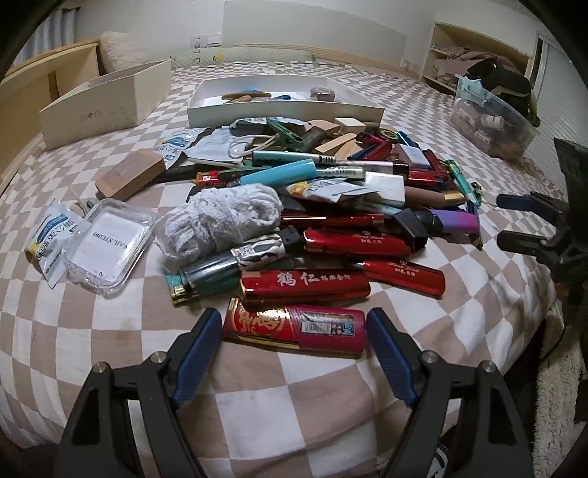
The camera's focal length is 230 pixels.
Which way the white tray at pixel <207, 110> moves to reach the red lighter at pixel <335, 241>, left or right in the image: right.
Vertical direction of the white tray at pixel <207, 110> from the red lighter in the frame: up
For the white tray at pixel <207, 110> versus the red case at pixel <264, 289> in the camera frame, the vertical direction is up.
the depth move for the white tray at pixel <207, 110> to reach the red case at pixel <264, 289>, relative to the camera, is closer
